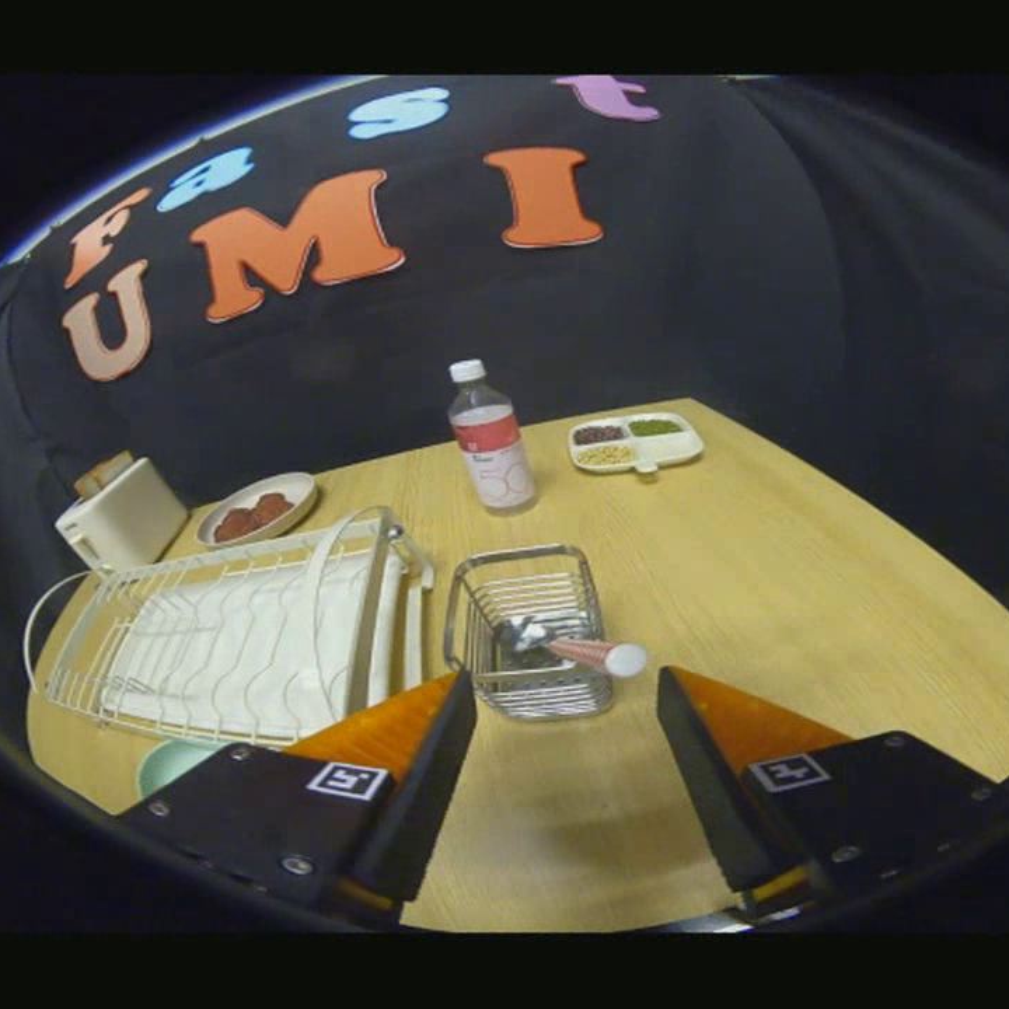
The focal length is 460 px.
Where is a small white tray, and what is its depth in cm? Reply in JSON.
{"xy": [662, 450], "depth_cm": 51.7}
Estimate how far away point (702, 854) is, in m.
0.17
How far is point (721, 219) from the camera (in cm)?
56.5
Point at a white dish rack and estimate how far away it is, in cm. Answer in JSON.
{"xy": [219, 642], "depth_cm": 34.6}
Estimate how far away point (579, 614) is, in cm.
32.8
